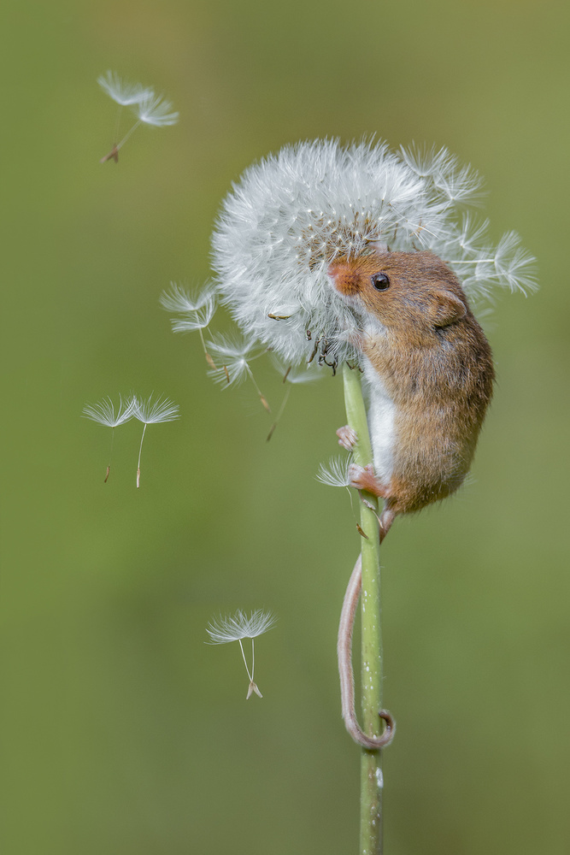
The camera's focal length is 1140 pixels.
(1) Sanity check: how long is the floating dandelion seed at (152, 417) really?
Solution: 0.7 inches
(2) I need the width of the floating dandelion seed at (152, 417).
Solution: 0.3 inches
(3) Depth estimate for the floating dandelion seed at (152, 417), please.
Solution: 8.1 inches
